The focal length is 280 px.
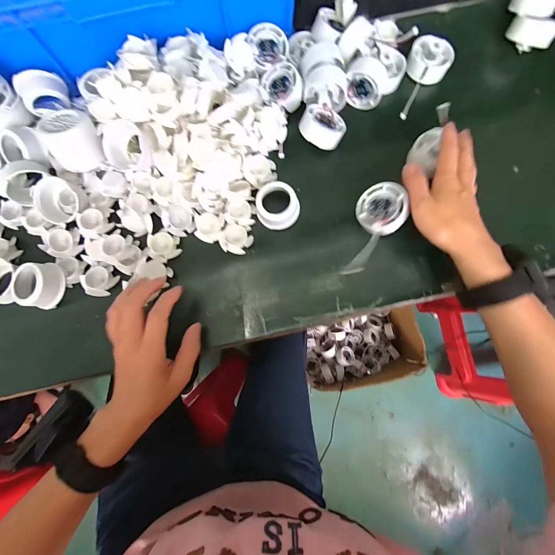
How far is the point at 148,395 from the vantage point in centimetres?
27.2

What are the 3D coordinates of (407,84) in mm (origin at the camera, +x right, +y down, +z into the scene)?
(184, -272, 399)

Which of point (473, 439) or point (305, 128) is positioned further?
point (473, 439)

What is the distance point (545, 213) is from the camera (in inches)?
14.06

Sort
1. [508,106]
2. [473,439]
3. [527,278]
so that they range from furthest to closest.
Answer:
[473,439]
[508,106]
[527,278]

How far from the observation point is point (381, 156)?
0.380 meters

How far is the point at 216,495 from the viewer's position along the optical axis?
396 mm

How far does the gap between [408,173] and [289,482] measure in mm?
515

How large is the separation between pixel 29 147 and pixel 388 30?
19.88 inches

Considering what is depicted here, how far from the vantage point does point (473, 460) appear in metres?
0.937

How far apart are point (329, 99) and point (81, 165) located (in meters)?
0.322

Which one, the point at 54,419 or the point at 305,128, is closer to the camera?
the point at 54,419

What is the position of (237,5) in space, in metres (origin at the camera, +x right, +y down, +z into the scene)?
(-0.049, -0.336, 0.349)

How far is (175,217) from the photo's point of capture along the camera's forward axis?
360 millimetres

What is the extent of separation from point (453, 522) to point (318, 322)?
1.080 metres

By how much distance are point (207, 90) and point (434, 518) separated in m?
1.314

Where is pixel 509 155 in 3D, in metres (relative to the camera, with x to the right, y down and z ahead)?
(0.311, -0.164, 0.379)

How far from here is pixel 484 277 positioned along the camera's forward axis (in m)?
0.283

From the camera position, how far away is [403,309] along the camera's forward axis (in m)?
0.864

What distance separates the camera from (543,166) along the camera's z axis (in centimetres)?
36.4

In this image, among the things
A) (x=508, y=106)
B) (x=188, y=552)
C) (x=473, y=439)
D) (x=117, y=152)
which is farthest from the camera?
(x=473, y=439)

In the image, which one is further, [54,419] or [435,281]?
[435,281]

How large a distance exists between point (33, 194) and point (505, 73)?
2.191 feet
